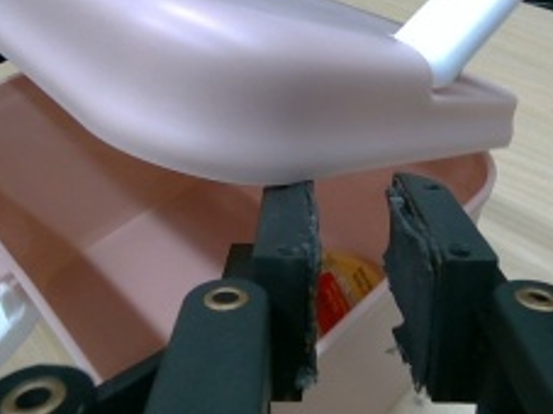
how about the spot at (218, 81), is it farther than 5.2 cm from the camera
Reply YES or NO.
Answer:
YES
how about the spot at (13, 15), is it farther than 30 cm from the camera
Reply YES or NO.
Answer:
NO
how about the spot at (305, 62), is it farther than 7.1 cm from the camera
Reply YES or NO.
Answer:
YES
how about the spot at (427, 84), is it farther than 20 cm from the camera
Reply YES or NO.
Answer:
NO
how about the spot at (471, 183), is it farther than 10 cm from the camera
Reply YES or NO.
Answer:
YES
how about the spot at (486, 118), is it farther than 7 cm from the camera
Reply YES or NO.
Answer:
YES
